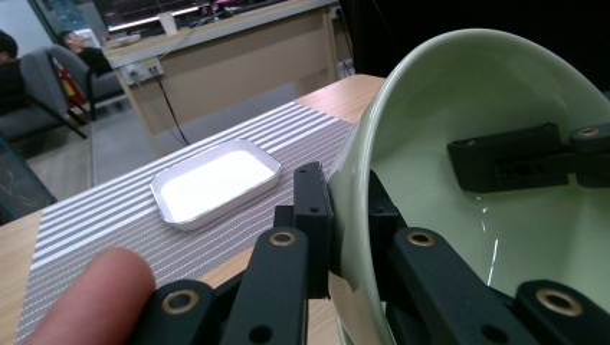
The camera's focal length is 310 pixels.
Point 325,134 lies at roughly 19 in from the camera.
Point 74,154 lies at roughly 94 in from the camera.
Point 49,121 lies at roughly 97 in from the camera.
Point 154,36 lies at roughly 62 in from the camera.
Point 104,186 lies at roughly 19 in from the camera.
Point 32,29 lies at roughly 117 in from the camera.
